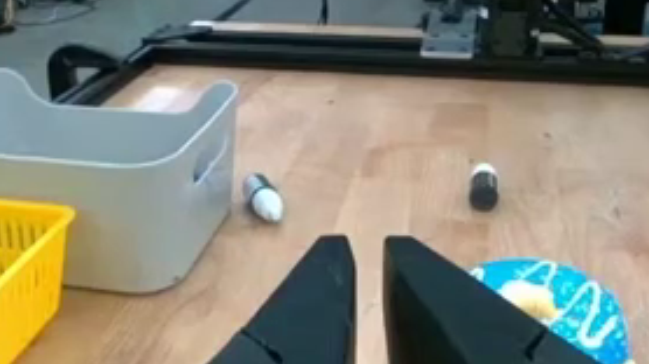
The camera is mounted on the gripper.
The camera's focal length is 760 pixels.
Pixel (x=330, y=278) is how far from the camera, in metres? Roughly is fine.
0.09
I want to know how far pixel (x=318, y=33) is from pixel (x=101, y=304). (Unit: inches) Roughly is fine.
19
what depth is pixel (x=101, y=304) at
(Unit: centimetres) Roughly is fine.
41
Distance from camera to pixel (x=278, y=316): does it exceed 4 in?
nope
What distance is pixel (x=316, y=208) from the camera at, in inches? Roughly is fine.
20
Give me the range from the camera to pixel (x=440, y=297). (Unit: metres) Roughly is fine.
0.09
